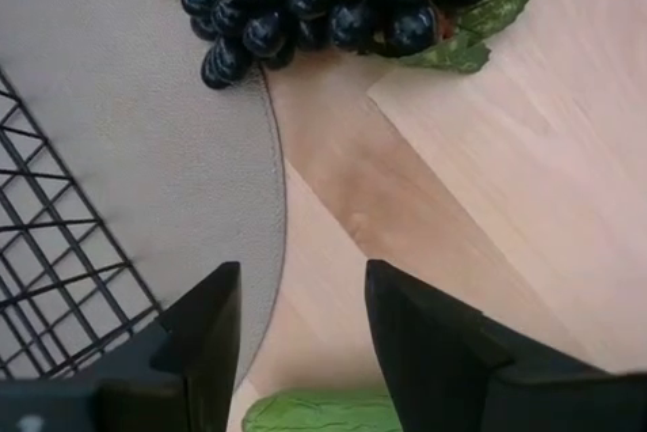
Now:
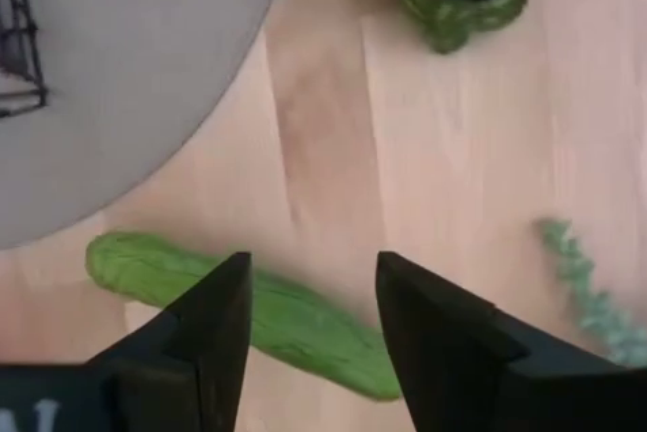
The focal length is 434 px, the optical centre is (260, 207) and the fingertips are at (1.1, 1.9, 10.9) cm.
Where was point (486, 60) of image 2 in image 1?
[529, 41]
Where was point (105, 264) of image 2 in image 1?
out of view
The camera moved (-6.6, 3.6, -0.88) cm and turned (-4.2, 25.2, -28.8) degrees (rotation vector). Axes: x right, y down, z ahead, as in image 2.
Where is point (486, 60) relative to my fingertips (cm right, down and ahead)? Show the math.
In image 1: (529, 41)
Lens distortion: small
Corrected for the turn = (529, 41) rotated by (4.2, -25.2, 28.8) degrees = (363, 122)
Shift in x = 363 - 486 = -123 px
Pixels from centre = 363 - 260 = 103 px
Depth = (focal length × move right - pixels from centre × move ahead) / shift = (434 × (-6.6) - 103 × (-0.88)) / (-123) = (-2864.4 - (-90.64)) / (-123) = -2773.76 / (-123) = 22.6 cm
Right of the camera = (x - centre x) × depth / focal length = (486 - 260) × 22.6 / 434 = 11.8 cm
Down from the camera = (y - centre y) × depth / focal length = (60 - 207) × 22.6 / 434 = -7.7 cm
Offset = (right, down, depth) - fingertips = (11.8, -7.7, 22.6) - (1.1, 1.9, 10.9) = (10.7, -9.6, 11.7) cm
Between the fingers? no
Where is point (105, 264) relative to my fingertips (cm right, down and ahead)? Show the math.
In image 1: out of view, so can't triangulate
Depth ≈ 18.4 cm
Right of the camera = (x - centre x) × depth / focal length = (105 - 260) × 18.4 / 434 = -6.6 cm
Down from the camera = (y - centre y) × depth / focal length = (264 - 207) × 18.4 / 434 = 2.4 cm
Offset = (right, down, depth) - fingertips = (-6.6, 2.4, 18.4) - (1.1, 1.9, 10.9) = (-7.7, 0.5, 7.5) cm
Between the fingers? no
